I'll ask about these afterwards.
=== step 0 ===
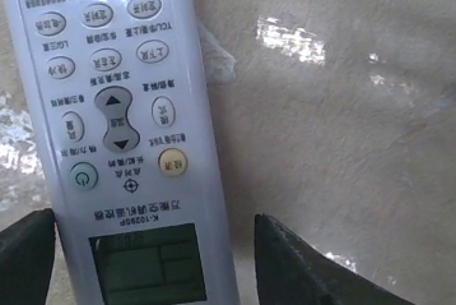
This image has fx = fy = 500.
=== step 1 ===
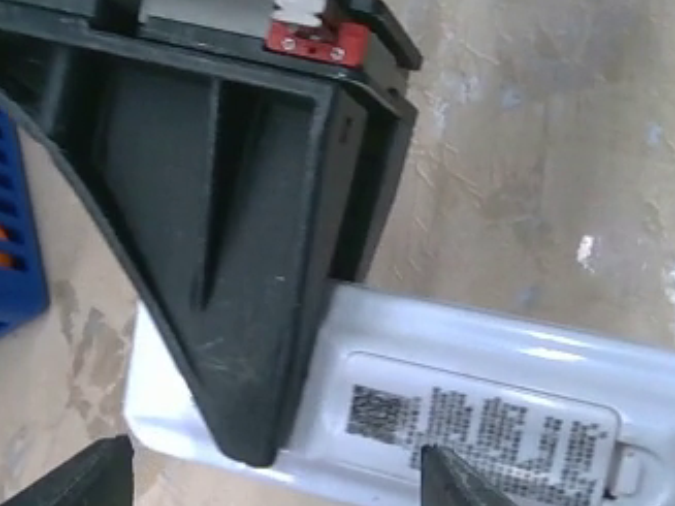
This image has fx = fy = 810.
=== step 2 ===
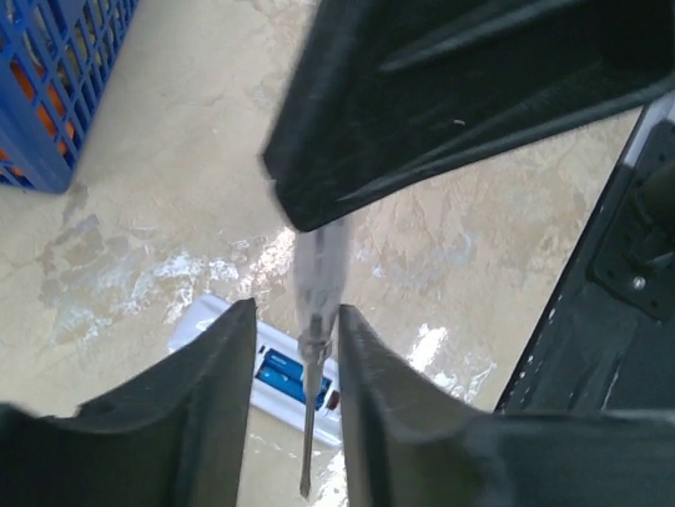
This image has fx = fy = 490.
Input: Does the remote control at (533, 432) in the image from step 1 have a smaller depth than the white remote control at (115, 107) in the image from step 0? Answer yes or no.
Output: No
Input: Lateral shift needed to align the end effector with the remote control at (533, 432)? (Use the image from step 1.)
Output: Right: 0.049 m
